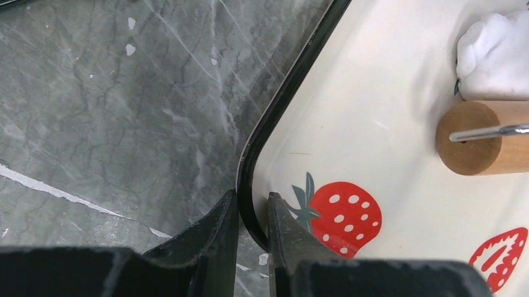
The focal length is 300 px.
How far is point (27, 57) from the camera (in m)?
0.118
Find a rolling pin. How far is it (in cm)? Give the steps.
Location: (499, 136)
Edges: (500, 101), (500, 173)
Apparent size = 173 − 101 = 72 px
Real size ≈ 3.7 cm
Depth = focal length × real size / apparent size = 300 × 3.7 / 72 = 15.4 cm
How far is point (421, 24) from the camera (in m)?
0.162
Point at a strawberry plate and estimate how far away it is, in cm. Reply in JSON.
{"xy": [339, 152], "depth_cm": 16.3}
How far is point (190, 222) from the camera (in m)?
0.150
